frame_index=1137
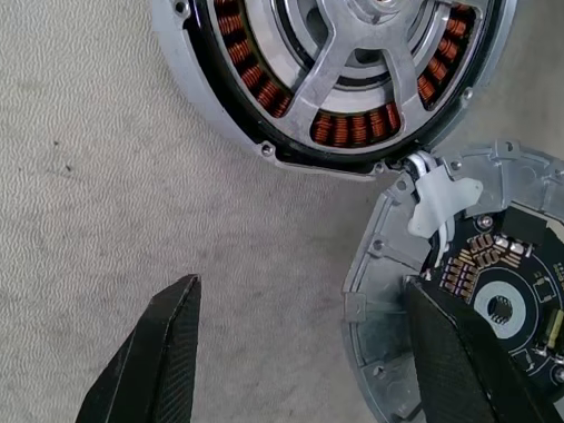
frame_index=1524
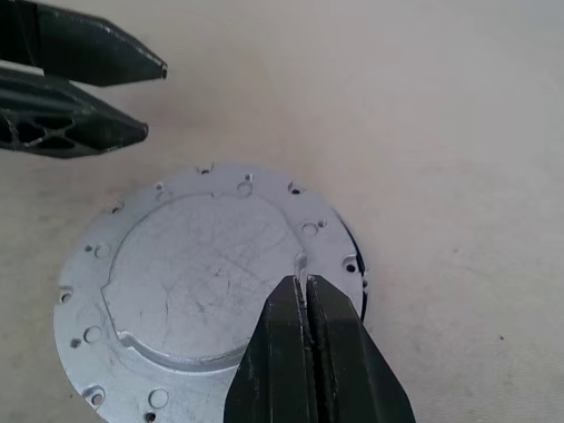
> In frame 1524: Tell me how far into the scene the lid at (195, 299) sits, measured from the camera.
12.3 centimeters
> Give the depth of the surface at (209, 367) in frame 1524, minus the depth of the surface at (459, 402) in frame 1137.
3.8 centimeters
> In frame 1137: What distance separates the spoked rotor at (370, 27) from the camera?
11.3 centimeters
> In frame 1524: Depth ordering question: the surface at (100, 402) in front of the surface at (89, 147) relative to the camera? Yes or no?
yes
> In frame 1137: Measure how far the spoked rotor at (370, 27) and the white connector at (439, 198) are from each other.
4.7 centimeters
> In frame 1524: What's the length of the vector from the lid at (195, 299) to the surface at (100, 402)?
3.7 centimeters
